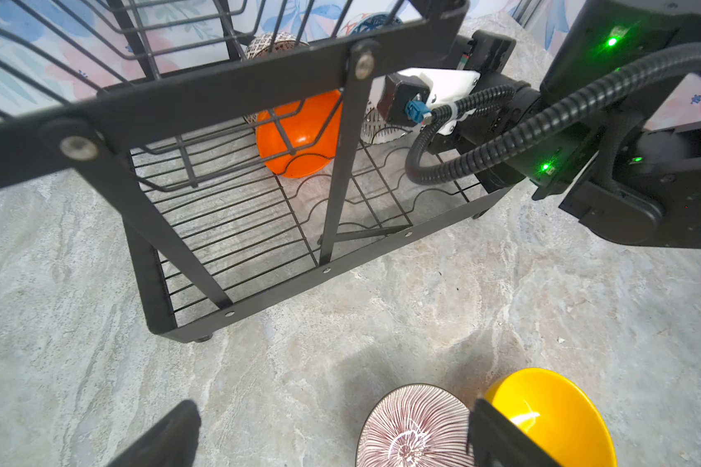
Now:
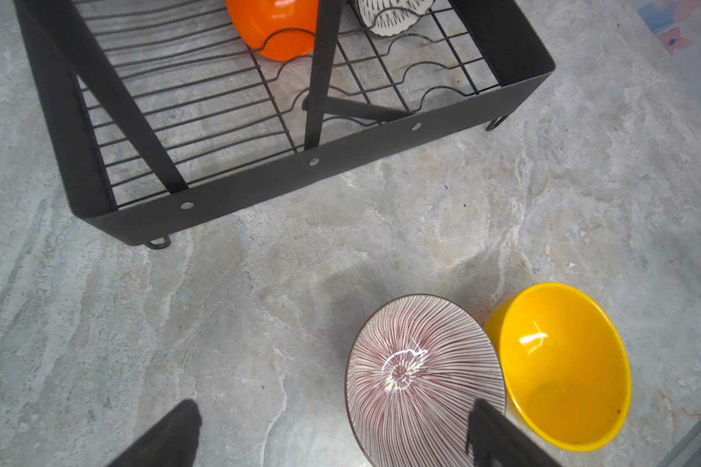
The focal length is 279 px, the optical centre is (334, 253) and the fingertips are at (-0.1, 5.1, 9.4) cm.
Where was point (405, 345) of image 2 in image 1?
[409, 426]
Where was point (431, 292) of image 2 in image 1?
[429, 377]
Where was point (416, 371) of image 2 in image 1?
[420, 450]
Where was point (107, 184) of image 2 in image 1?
[171, 310]
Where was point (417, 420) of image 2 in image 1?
out of view
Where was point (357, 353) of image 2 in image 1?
[367, 435]
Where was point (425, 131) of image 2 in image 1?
[418, 233]
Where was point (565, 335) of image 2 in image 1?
[554, 416]
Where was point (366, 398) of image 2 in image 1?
out of view
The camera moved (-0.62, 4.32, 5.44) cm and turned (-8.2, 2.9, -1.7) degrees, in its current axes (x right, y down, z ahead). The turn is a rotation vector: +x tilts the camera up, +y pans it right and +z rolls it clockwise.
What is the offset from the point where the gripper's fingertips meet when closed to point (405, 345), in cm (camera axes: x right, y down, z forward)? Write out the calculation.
In image 1: (409, 426)
Lens distortion: small, but non-square pixels can throw off triangulation
Depth ≈ 23.3 cm
Right of the camera ≈ 5.9 cm
Down from the camera ≈ 7.2 cm
From the fingertips = (right, down, depth) - fingertips = (5.9, 7.2, 23.3) - (-0.1, 5.1, 9.4) = (6.0, 2.1, 13.9) cm
Would the fingertips close on that exact spot? no
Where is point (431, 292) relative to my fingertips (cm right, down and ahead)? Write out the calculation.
In image 1: (429, 377)
Lens distortion: small, but non-square pixels can throw off triangulation
Depth ≈ 26.7 cm
Right of the camera ≈ 9.2 cm
Down from the camera ≈ 3.5 cm
From the fingertips = (right, down, depth) - fingertips = (9.2, 3.5, 26.7) - (-0.1, 5.1, 9.4) = (9.3, -1.6, 17.3) cm
Would the fingertips close on that exact spot? no
